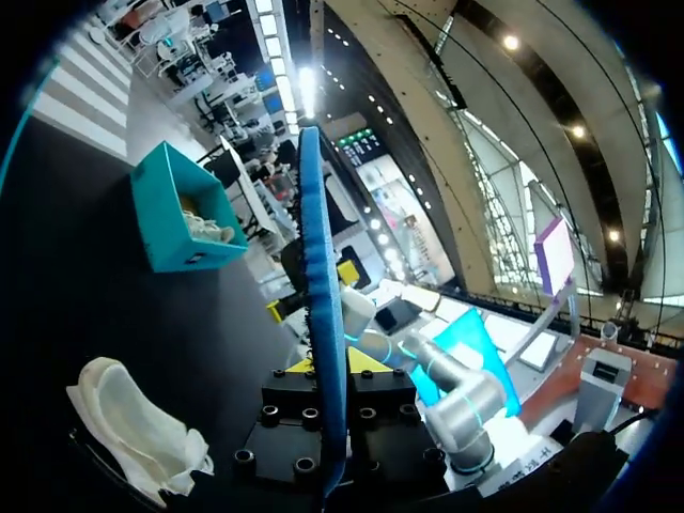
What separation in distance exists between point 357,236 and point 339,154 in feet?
8.76

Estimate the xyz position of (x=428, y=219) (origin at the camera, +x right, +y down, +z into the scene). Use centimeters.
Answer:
(263.0, -125.7, 631.1)

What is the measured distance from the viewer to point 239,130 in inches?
191.04

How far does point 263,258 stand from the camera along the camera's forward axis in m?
2.55

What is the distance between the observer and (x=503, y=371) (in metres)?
1.16

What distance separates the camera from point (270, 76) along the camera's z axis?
4.51m

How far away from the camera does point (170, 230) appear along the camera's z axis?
14.71 inches

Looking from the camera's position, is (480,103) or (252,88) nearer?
(480,103)

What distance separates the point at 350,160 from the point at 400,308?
4.61m

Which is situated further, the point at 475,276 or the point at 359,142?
the point at 359,142

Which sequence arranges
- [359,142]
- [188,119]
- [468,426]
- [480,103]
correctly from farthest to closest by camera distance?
[359,142] > [480,103] > [188,119] > [468,426]

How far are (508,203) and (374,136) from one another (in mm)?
4497

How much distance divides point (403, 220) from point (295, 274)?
646.2cm

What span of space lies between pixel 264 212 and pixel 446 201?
481.9cm

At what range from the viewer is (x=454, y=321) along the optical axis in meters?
1.34

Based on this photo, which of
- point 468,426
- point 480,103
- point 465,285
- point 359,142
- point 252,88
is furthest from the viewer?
point 359,142

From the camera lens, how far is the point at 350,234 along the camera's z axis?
693.0 centimetres

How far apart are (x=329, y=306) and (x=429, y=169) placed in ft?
21.83

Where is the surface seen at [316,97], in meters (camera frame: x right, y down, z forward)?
(-0.735, -5.273, 5.860)

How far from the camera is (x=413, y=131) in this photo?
5348mm

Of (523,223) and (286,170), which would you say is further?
(286,170)

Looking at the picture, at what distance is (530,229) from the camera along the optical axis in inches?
159.15

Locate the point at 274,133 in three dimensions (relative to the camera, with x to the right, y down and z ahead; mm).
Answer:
(-2018, -3961, 5950)
